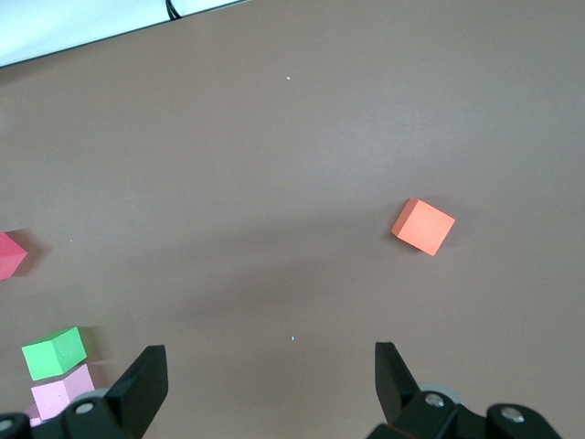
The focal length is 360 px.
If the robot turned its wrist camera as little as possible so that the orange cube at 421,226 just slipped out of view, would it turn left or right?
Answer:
Left
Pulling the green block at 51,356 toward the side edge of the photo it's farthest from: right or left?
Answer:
Right
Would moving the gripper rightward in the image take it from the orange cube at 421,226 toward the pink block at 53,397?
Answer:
No
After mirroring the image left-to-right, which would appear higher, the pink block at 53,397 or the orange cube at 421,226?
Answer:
The orange cube
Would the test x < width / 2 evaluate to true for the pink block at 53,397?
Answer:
Yes
